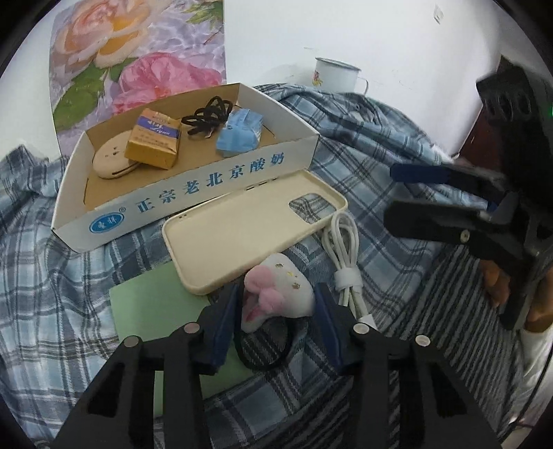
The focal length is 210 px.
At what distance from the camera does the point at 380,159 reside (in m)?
0.244

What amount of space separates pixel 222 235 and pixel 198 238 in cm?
1.8

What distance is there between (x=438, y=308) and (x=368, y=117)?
37.6cm

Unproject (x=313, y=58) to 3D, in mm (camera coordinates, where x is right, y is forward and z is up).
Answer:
(94, 399, 447)

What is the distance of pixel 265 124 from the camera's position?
0.788 feet

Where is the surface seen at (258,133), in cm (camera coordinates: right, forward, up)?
(-1.9, 21.0, 10.7)

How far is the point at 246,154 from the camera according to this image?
0.485ft

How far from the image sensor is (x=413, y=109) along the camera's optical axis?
30.13 inches

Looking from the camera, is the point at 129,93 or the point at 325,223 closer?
the point at 325,223

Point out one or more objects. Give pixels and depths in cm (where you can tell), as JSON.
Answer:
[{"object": "gold cigarette pack", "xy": [153, 143], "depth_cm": 16.4}, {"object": "green sheet", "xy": [152, 304], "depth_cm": 11.6}, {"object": "shallow white cardboard box", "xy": [207, 180], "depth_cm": 14.7}, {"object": "bundled white charging cable", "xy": [344, 255]}, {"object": "round beige compact", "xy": [110, 160], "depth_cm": 16.8}, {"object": "cream phone case", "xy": [248, 224], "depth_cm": 16.5}]

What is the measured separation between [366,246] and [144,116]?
10.37 inches

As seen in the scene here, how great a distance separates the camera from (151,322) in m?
0.108

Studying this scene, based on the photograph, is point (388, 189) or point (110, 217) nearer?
point (110, 217)

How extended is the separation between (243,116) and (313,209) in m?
0.117

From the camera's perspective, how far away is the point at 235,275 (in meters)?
0.134

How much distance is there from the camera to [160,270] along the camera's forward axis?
13.2cm

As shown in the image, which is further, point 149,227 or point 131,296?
point 149,227

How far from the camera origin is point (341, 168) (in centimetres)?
23.2
